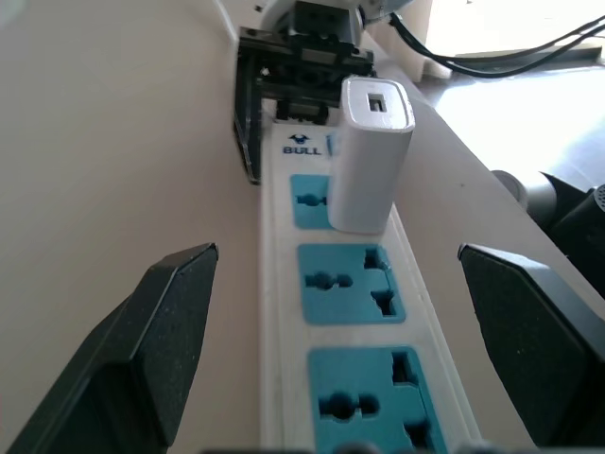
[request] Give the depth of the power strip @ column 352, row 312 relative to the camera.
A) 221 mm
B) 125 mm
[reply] B
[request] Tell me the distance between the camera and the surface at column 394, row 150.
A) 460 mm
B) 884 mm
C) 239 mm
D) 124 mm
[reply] D
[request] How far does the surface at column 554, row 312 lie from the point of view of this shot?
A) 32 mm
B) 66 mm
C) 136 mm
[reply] B
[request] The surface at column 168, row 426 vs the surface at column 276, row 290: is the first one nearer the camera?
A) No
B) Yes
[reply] B
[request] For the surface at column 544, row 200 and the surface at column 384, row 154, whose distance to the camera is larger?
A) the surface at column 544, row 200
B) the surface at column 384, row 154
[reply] A
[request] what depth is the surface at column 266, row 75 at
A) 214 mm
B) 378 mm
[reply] A
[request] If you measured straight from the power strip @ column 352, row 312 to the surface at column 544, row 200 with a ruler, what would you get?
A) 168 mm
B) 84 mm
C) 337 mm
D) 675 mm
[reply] C
